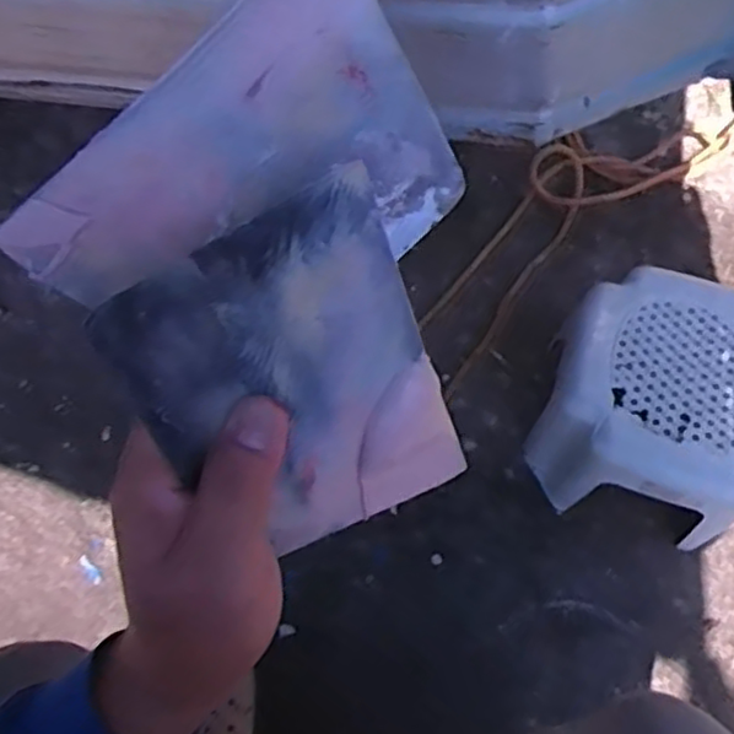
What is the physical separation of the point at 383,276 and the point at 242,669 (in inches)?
5.94

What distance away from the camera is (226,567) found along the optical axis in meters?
0.263

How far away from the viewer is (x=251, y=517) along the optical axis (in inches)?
10.41

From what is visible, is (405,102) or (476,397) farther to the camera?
(476,397)

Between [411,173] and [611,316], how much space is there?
2.226ft

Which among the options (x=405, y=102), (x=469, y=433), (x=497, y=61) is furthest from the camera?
(x=469, y=433)

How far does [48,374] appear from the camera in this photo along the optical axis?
3.458ft

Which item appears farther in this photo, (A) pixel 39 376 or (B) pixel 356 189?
(A) pixel 39 376

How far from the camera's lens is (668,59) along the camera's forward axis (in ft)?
1.108

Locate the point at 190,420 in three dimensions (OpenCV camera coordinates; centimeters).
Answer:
(-5.9, 1.8, 26.0)

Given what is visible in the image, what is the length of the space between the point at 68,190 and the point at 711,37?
0.272 meters

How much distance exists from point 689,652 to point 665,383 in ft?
1.050

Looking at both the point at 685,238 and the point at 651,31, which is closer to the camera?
the point at 651,31

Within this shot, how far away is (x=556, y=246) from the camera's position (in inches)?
45.61

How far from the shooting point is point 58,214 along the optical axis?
243mm

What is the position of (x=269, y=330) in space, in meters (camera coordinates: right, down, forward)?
(-0.032, -0.012, 0.255)

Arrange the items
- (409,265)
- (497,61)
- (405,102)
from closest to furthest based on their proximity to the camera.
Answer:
(405,102), (497,61), (409,265)

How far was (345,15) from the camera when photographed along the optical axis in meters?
0.252

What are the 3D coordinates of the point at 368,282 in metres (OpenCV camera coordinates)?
(0.001, -0.028, 0.261)

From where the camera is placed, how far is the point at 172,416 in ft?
0.844

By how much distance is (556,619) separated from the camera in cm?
93.1

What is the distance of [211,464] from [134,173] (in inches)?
3.86

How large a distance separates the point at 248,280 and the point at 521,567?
80.0cm
